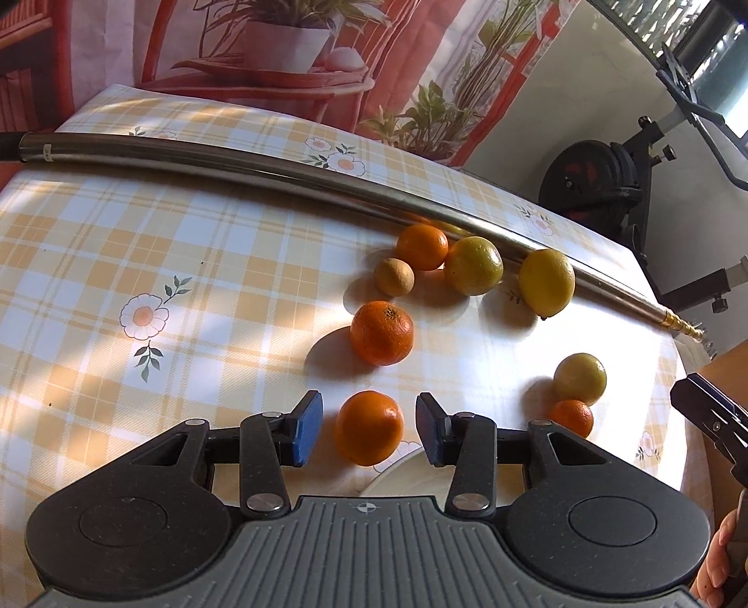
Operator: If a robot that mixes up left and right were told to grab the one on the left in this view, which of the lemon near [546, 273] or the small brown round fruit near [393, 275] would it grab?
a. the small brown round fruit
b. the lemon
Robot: b.
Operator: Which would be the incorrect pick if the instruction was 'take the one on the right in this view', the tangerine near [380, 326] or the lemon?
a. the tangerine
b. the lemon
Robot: a.
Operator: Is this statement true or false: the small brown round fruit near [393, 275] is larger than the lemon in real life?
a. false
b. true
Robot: a.
